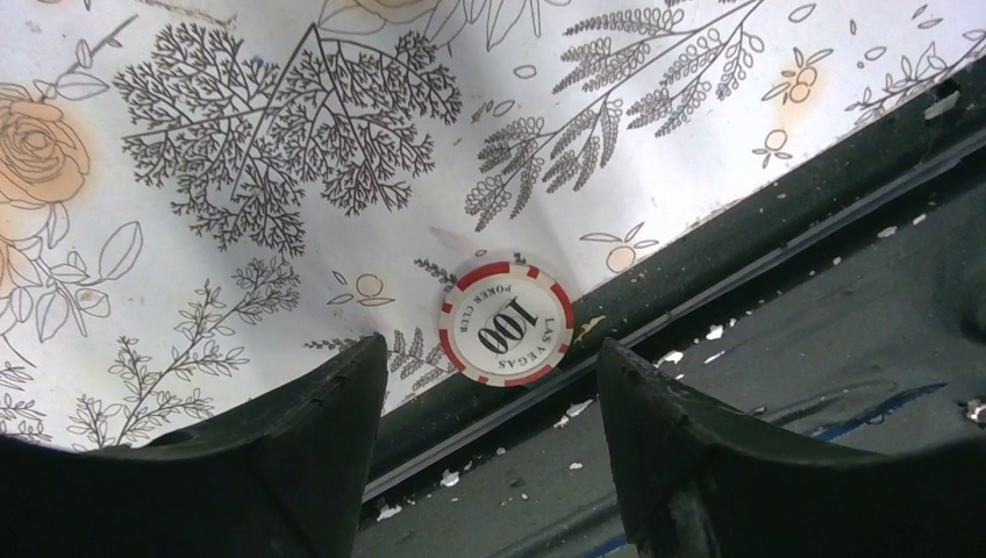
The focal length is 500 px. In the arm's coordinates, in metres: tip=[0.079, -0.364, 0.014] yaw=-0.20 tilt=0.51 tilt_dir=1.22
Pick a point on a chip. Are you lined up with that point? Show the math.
Chip: pixel (508, 314)
Spot straight below the gripper: (487, 343)
Gap right in the image: about 0.006 m
Gap up in the image: about 0.009 m
Image right, in the arm's axes = (cos(yaw), sin(yaw)) = (cos(-0.20), sin(-0.20)) = (0.980, -0.199)
Image up, in the arm's axes = (-sin(yaw), cos(yaw)) = (0.199, 0.980)
Move = gap right * image right + gap up * image up = 0.006 * (0.980, -0.199) + 0.009 * (0.199, 0.980) = (0.008, 0.008) m
Goal = tip + move = (0.079, -0.364) + (0.008, 0.008) = (0.087, -0.356) m
Distance to move = sqrt(0.008^2 + 0.008^2) = 0.011 m
Lined up (within 0.02 m)? 0.011 < 0.02, so yes
